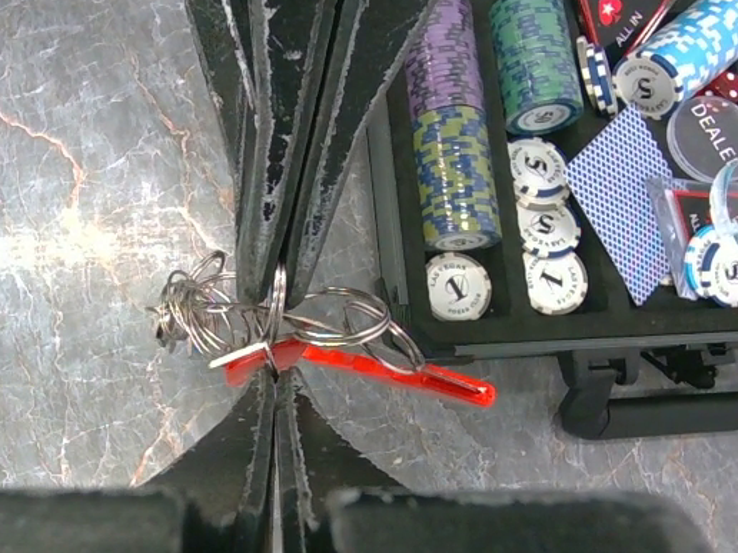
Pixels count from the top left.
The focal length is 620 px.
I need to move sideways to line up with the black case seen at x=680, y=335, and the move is 204 millimeters to the right.
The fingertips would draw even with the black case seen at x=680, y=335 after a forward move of 106 millimeters.
